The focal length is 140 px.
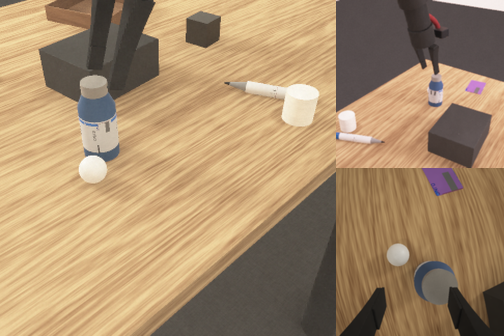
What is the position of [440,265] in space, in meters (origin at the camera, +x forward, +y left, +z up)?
(0.131, -0.020, -0.013)

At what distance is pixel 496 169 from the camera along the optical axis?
226mm

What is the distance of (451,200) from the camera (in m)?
0.22

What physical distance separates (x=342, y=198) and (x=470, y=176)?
9.53 inches

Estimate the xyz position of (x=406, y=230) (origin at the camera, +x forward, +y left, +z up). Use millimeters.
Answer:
(209, 21, 33)

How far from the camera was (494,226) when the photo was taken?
0.707ft

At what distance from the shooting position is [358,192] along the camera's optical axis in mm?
211

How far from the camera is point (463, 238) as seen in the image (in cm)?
21.2

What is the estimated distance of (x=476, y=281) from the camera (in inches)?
8.18

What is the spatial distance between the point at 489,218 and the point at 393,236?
0.17 m

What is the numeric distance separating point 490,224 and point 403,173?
0.584ft

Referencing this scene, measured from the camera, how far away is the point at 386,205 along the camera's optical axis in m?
0.21

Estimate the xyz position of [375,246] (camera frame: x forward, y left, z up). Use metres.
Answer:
(0.206, 0.070, 0.008)

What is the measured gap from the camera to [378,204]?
21.1cm

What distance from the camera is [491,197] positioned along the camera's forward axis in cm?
21.9

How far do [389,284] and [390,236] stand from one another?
7.5cm
